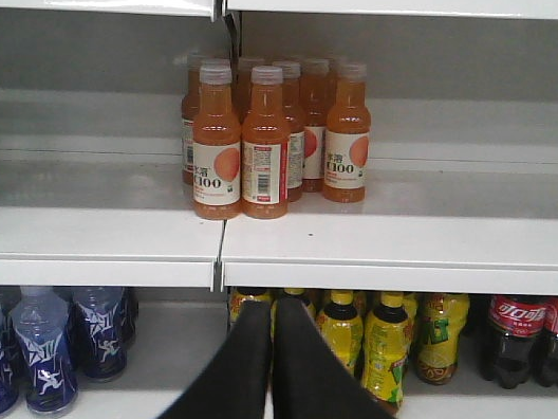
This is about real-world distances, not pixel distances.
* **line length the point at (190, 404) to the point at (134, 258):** 54.3 centimeters.
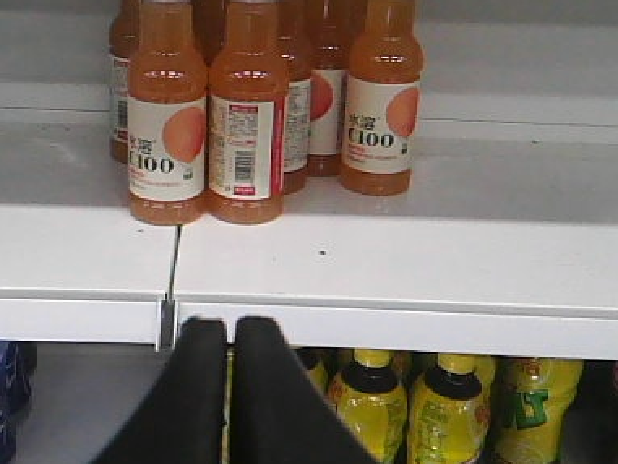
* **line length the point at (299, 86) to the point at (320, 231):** 12.1 centimeters.
